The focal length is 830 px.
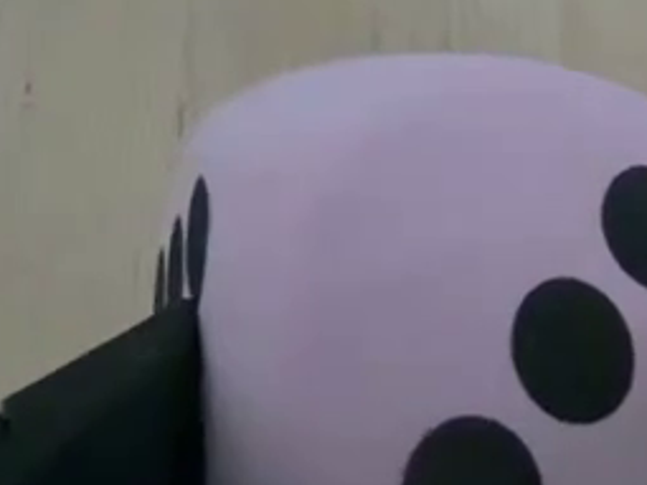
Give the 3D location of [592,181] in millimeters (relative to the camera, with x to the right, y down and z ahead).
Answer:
(34, -8, 100)

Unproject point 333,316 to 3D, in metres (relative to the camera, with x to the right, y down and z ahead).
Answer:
(0.001, 0.008, 0.092)

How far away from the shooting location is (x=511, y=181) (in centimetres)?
9.7

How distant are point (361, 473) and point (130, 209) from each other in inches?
3.87

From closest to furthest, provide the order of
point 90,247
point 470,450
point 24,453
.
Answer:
1. point 24,453
2. point 470,450
3. point 90,247

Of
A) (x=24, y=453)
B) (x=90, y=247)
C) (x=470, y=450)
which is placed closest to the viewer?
(x=24, y=453)

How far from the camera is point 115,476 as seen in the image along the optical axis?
3.19 inches

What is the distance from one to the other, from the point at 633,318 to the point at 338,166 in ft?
0.130

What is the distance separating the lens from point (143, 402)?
0.086 meters

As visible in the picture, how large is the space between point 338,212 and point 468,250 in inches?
0.61

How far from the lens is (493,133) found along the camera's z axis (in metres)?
0.099

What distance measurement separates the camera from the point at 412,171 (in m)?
0.096

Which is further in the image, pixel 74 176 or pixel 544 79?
pixel 74 176

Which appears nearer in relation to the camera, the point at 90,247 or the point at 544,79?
the point at 544,79

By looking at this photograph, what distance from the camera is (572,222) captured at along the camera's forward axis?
9.7cm

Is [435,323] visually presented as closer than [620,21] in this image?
Yes

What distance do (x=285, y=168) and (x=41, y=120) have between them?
0.098 m

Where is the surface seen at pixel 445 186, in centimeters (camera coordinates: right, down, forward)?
(1.4, -0.7, 9.6)

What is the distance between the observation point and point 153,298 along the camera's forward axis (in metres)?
0.167

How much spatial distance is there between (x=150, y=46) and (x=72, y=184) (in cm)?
3.4

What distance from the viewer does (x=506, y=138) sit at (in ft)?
0.327

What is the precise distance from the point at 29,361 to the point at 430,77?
0.104 meters

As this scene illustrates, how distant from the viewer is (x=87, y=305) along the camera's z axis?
6.60 inches
